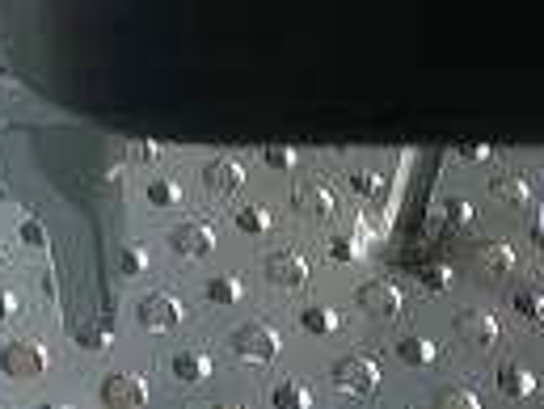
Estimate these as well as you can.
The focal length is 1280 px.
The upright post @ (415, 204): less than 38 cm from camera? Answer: yes
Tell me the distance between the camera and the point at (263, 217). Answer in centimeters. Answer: 27.1
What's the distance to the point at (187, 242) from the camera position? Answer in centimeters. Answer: 26.6
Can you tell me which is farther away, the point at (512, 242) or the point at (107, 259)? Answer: point at (512, 242)
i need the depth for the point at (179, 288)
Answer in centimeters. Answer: 25.5
